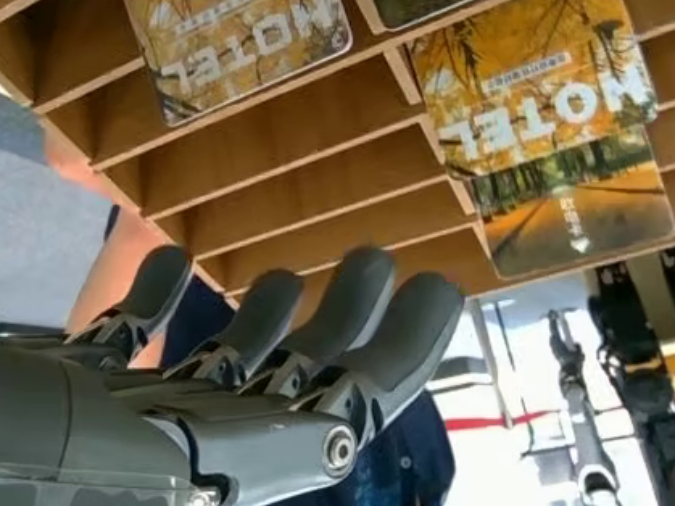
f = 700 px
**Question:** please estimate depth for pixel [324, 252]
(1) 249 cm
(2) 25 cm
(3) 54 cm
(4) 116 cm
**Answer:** (2)

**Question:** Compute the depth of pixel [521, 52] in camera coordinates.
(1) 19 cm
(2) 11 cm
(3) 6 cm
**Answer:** (1)

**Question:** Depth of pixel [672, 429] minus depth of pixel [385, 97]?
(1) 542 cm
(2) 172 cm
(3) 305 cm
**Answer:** (2)

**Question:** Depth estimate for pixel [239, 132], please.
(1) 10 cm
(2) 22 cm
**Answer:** (2)

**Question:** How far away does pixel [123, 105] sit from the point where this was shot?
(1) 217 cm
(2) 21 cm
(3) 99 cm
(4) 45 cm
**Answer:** (2)

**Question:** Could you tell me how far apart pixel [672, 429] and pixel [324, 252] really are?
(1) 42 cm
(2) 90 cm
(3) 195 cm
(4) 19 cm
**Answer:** (3)

